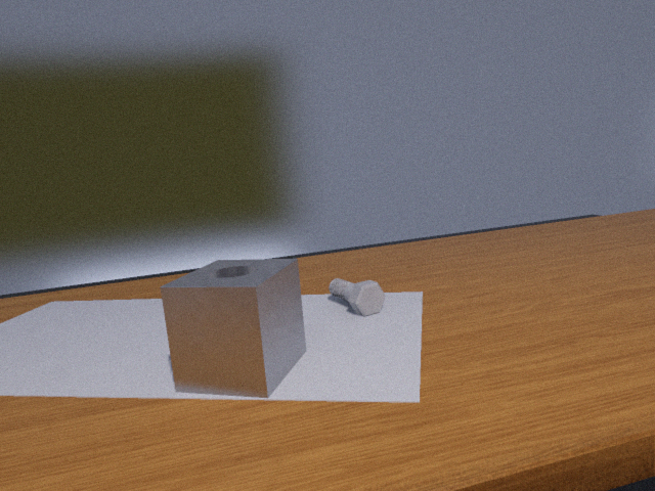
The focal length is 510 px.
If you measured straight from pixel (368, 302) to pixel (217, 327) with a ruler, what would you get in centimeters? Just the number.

18.7

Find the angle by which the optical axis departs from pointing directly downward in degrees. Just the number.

79

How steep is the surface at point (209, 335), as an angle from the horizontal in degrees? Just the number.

90

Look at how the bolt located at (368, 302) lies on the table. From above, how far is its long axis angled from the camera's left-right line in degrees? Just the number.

60

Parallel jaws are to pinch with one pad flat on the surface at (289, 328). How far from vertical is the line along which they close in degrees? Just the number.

90

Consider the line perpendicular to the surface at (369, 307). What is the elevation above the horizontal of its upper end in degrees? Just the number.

1

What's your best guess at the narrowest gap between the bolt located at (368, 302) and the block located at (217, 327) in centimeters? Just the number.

8.3

